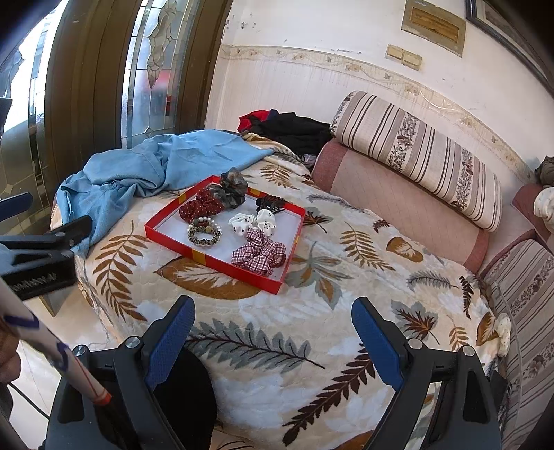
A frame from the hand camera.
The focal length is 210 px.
To place the striped cushion at (368, 124) at the red-and-white plaid scrunchie at (262, 253), the robot would have to move it horizontally to the left in the image.
The striped cushion at (368, 124) is the target; the vertical direction the red-and-white plaid scrunchie at (262, 253) needs to travel in the image is up.
the depth move for the red-and-white plaid scrunchie at (262, 253) to reach the striped cushion at (368, 124), relative to the camera, is farther
